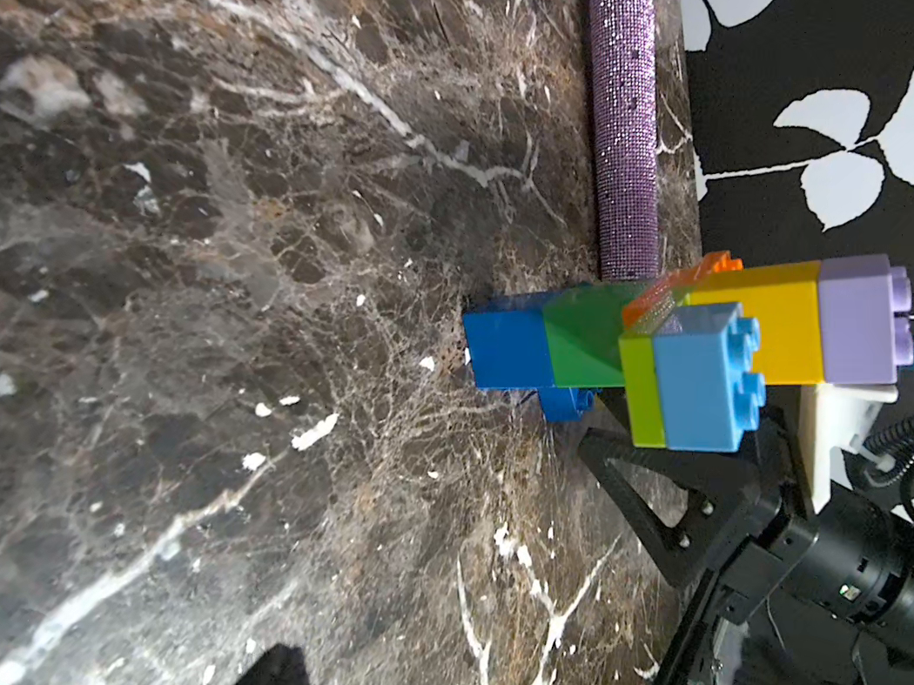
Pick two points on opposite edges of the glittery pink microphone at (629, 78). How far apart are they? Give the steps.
Actual size ≈ 4.3 cm
Edge pixels: (586, 78), (655, 78)
Size in pixels = 655 - 586 = 69 px
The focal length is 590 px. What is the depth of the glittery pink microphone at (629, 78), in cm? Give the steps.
Distance from the camera = focal length × actual size / size in pixels = 590 × 4.3 / 69 = 36.8 cm
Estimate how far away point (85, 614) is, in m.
0.125
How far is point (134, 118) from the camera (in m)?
0.140
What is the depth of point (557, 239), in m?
0.336
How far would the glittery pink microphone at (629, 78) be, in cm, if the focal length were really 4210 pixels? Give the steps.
Distance from the camera = focal length × actual size / size in pixels = 4210 × 4.3 / 69 = 262.4 cm
